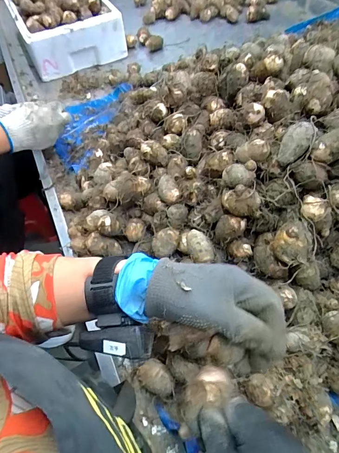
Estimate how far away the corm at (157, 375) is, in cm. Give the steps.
Opposite edges: (145, 361), (168, 396)
Real size ≈ 5.5 cm
Size in pixels = sqrt((168 - 145)^2 + (396 - 361)^2) = 42 px
Focal length ≈ 310 px
Depth = focal length * real size / size in pixels = 310 * 5.5 / 42 = 40.6 cm
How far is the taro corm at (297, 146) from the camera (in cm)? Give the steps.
Opposite edges: (311, 122), (280, 164)
Real size ≈ 6.7 cm
Size in pixels = sqrt((311 - 280)^2 + (164 - 122)^2) = 52 px
Depth = focal length * real size / size in pixels = 310 * 6.7 / 52 = 39.9 cm
